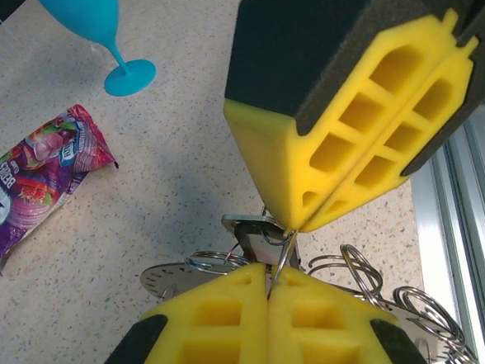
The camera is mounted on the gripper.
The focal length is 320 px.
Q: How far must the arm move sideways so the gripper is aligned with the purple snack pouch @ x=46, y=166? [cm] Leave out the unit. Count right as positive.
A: -21.6
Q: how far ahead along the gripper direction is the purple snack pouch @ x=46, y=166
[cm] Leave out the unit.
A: 20.3
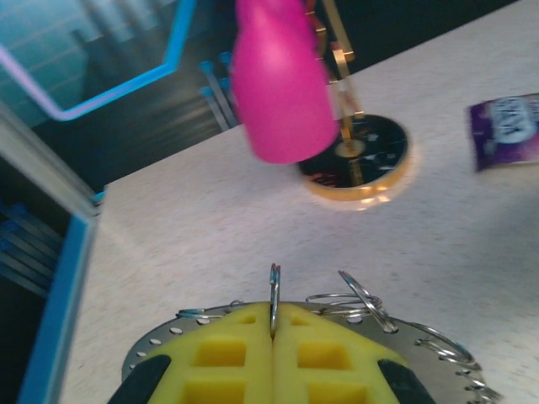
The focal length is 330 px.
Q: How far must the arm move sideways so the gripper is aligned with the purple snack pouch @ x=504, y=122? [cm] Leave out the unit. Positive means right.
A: +26.6
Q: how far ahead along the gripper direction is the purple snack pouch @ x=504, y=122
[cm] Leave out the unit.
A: 31.6
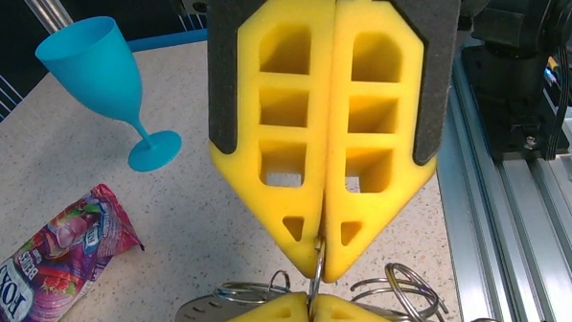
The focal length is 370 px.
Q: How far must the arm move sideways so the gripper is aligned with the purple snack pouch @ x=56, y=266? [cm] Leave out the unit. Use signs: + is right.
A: -23.7
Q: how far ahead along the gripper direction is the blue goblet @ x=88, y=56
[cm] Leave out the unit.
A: 29.7
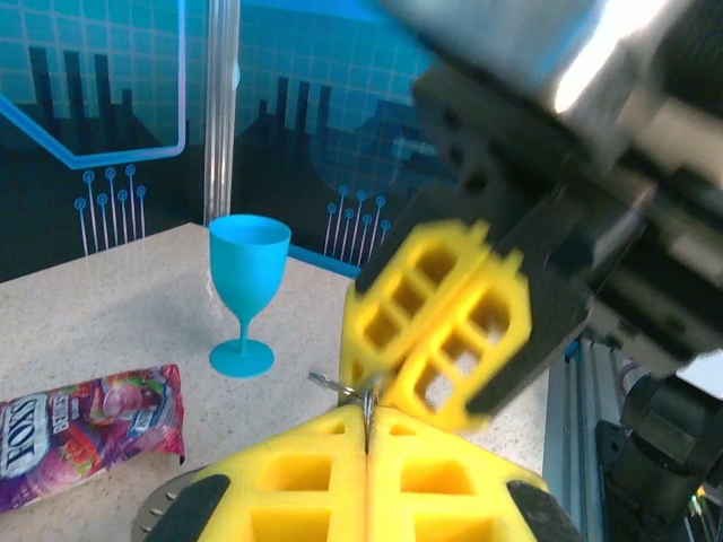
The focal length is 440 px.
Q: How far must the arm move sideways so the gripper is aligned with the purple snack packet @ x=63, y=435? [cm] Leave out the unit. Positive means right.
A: -23.8
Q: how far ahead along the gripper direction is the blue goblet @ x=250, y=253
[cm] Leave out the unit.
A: 31.3
